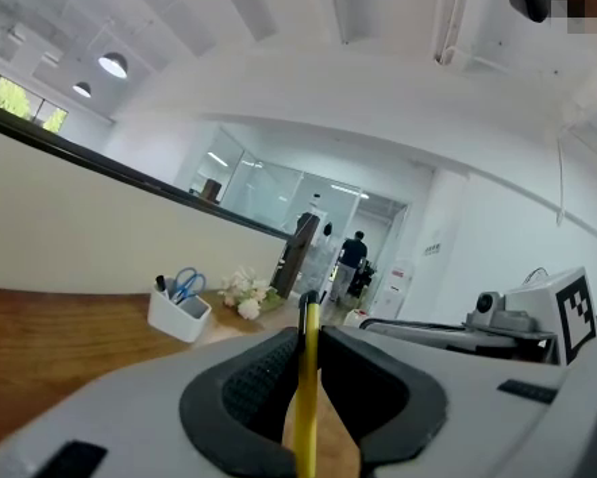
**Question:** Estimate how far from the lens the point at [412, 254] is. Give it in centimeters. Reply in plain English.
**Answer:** The depth of the point at [412, 254] is 291 centimeters.

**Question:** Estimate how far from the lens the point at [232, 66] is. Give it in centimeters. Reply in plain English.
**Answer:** The depth of the point at [232, 66] is 250 centimeters.

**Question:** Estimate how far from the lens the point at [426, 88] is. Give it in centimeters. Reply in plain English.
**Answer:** The depth of the point at [426, 88] is 155 centimeters.

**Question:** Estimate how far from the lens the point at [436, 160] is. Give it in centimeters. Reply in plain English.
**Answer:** The depth of the point at [436, 160] is 152 centimeters.

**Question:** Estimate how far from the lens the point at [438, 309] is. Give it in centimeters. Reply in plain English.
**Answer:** The depth of the point at [438, 309] is 138 centimeters.

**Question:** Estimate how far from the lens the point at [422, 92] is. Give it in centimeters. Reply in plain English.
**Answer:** The depth of the point at [422, 92] is 156 centimeters.

